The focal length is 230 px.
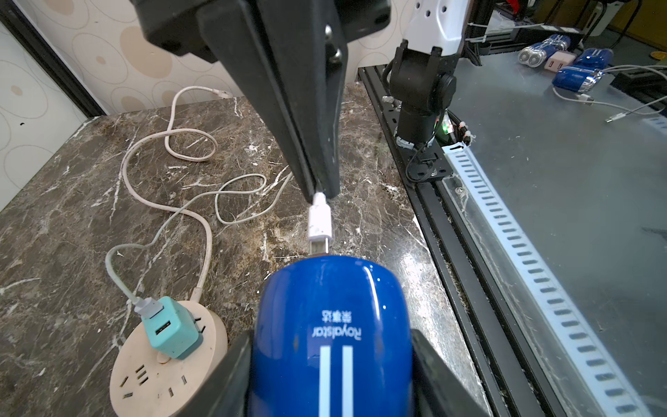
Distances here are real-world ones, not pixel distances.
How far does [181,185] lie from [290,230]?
23.2 centimetres

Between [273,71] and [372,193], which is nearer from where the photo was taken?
[273,71]

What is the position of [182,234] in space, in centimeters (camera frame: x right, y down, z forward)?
(-22.6, 3.9, 35.5)

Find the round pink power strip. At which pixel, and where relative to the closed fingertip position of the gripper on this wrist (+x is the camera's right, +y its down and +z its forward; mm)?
(163, 369), offset (-163, 97, 131)

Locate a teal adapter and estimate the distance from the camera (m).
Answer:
(171, 326), 0.205 m

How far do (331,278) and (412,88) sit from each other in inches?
13.06

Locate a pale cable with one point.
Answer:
(169, 208)

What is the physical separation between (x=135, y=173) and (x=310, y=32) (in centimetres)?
52.3

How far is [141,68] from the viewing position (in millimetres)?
588

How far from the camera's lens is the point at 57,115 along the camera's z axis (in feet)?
1.829

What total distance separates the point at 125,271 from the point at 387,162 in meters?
0.426

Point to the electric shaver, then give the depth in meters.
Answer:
(331, 336), 0.072 meters

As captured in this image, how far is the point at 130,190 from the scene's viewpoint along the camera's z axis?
1.211ft

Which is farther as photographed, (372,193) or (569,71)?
(569,71)

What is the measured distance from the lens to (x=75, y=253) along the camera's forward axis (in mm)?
351

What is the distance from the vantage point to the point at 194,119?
0.549 metres

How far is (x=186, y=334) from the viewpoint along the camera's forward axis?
0.214 m

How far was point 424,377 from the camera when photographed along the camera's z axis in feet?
0.234

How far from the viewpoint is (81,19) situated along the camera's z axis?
511mm

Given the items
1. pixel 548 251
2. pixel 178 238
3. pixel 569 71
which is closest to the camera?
pixel 548 251

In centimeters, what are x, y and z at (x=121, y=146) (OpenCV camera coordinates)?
(-45.6, -12.5, 50.6)
